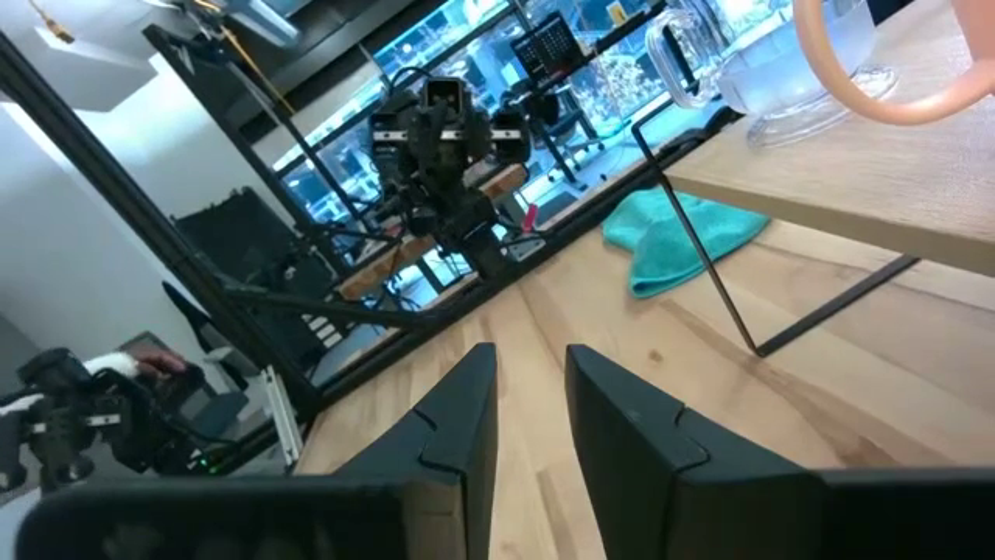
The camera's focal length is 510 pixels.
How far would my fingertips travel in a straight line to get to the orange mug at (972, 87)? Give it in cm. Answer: 13.4 centimeters, roughly.
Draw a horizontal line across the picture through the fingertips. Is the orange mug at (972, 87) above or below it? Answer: The orange mug at (972, 87) appears above the fingertips in the picture.
